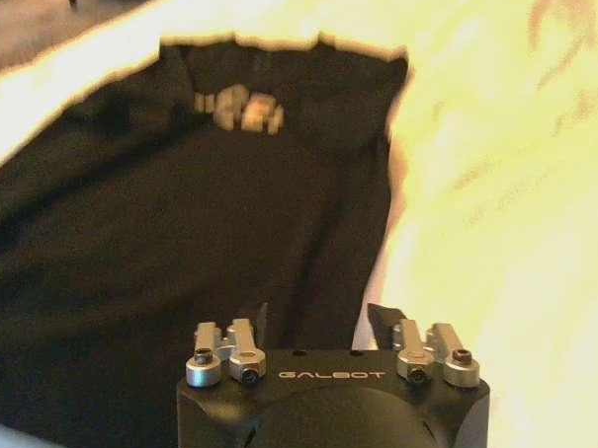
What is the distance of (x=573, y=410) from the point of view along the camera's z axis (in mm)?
235

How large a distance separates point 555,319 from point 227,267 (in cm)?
25.6

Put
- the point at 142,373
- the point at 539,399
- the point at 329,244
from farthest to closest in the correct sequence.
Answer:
the point at 329,244 > the point at 142,373 > the point at 539,399

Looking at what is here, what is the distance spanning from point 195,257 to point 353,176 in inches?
6.59

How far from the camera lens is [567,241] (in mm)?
311

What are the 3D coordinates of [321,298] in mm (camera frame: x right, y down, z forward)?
(18, 61, 316)

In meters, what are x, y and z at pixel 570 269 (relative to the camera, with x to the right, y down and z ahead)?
(0.209, 0.035, 0.294)

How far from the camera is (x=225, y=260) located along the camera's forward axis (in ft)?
1.13

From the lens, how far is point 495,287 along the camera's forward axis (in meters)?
0.28

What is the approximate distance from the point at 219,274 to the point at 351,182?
0.15 meters

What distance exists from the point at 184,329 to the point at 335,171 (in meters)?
0.20

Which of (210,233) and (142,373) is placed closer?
(142,373)

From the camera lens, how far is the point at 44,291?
1.124ft

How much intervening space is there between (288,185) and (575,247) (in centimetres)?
25.0

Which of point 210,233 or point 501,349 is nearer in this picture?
point 501,349

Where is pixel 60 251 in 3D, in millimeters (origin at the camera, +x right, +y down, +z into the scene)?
(-217, 25, 349)

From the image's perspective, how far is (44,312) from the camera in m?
0.33

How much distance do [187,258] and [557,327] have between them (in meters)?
0.30

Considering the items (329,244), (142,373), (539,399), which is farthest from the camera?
(329,244)

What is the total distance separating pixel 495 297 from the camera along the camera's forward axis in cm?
27.4

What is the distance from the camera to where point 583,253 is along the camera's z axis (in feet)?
1.00

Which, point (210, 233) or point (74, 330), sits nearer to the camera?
point (74, 330)

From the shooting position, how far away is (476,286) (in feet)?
0.92
